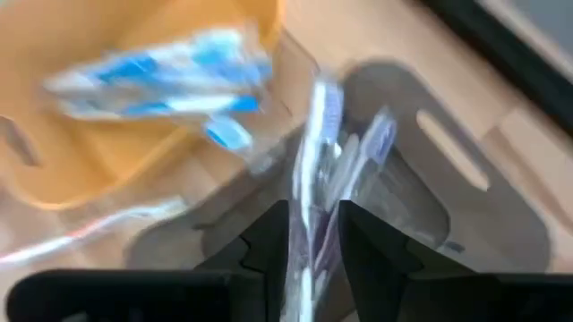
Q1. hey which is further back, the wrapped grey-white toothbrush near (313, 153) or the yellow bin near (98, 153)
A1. the yellow bin

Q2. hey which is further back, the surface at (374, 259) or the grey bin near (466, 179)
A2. the grey bin near (466, 179)

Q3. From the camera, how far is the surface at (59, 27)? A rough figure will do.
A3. about 22 cm

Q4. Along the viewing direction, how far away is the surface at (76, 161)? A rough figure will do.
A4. about 22 cm

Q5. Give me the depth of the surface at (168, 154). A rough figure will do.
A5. about 21 cm

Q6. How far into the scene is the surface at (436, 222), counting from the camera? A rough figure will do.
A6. about 22 cm

